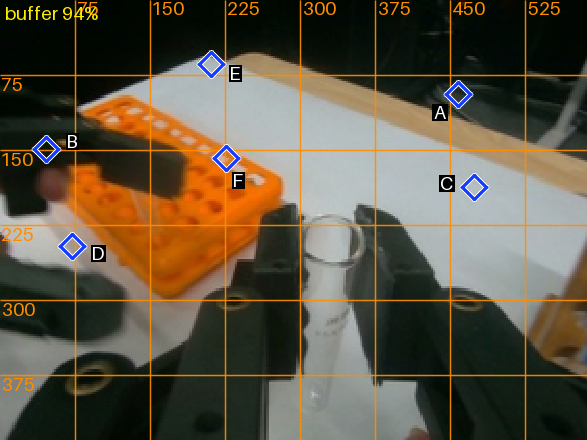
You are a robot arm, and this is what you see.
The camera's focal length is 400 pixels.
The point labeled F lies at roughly 34.6 centimeters from the camera.
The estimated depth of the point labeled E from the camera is 60.5 centimeters.
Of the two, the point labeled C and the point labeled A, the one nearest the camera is the point labeled C.
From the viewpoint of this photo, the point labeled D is 33.2 centimeters away.
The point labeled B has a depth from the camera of 16.8 centimeters.
